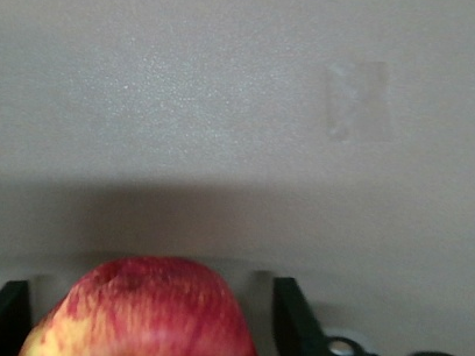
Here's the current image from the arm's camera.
Is the pixel column number of the apple higher than that of the image's centre column?
Answer:
no
Moving sideways at a steady speed, the apple would exit the picture quickest by heading which way, right or left?
Answer:
left
